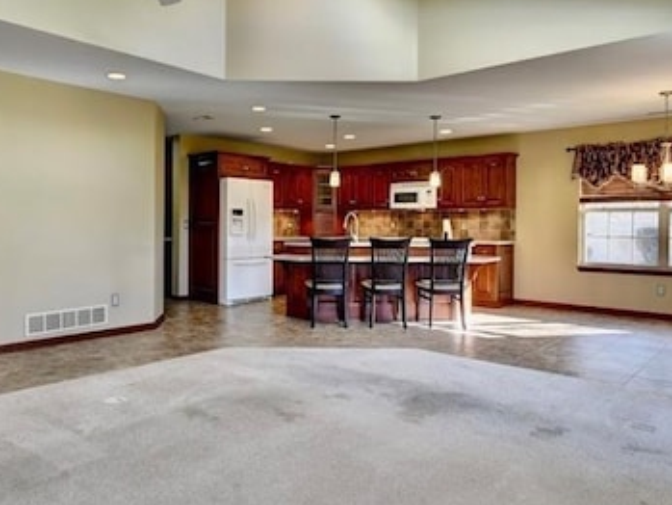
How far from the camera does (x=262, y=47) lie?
17.1 ft

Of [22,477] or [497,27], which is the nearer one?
[22,477]

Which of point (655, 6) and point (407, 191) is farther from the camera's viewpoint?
point (407, 191)

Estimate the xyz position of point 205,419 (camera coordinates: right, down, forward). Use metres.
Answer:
(-0.80, 1.00, 3.41)

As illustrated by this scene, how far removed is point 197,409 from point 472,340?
3.44 meters

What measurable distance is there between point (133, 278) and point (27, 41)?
2837 mm

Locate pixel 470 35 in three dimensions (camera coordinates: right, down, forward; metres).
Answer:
(1.16, -1.92, 5.20)

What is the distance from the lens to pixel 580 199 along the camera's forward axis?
852cm

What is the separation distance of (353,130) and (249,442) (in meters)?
6.23

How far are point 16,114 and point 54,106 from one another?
0.40m

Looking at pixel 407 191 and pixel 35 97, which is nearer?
pixel 35 97

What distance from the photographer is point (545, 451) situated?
10.4 feet

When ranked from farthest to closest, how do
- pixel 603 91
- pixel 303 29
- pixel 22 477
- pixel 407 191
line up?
pixel 407 191 > pixel 603 91 > pixel 303 29 > pixel 22 477

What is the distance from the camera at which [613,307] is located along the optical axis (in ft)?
27.5

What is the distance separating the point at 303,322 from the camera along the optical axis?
693 cm

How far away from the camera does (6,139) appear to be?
15.8 feet

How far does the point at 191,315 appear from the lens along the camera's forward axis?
724 centimetres

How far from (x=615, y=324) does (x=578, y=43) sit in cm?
400

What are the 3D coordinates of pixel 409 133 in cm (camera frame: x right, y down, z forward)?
(110, -186, 909)

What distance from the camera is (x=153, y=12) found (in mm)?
4515

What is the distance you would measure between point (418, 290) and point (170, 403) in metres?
4.27

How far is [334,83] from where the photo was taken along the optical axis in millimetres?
5497

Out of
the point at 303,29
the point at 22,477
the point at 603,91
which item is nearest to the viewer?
the point at 22,477
